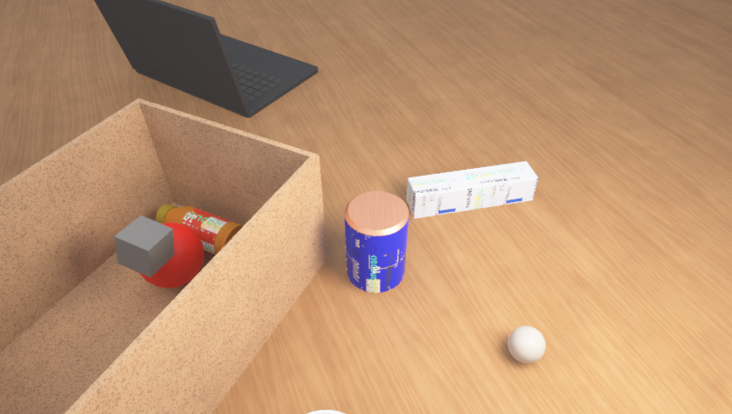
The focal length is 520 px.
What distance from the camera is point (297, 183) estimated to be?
54.0 centimetres

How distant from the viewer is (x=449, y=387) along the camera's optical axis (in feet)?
1.792

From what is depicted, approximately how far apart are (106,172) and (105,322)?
17.9 centimetres

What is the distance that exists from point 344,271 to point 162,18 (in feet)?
1.706

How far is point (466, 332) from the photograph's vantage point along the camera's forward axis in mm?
597

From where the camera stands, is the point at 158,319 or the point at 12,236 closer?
the point at 158,319

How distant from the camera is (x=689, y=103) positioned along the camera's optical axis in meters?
0.964

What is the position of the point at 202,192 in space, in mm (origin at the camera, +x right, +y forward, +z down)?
(-221, 706, -20)

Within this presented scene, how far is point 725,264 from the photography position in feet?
2.206

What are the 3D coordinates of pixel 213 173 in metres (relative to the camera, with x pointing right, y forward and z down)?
(-0.195, 0.666, -0.043)

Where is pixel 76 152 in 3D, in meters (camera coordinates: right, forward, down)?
(-0.325, 0.587, -0.061)

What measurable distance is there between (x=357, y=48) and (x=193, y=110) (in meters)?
0.386

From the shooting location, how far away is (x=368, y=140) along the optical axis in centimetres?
87.8

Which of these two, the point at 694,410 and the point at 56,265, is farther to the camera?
the point at 56,265

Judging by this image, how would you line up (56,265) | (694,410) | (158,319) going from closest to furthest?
(158,319) < (694,410) < (56,265)

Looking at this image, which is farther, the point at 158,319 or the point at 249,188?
the point at 249,188

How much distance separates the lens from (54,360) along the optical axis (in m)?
0.569

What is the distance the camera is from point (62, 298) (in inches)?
24.83

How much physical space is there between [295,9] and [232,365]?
3.261 feet

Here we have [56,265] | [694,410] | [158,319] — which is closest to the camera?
[158,319]

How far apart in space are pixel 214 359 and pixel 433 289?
276mm

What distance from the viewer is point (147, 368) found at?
1.341 feet

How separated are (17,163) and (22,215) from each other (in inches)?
13.62
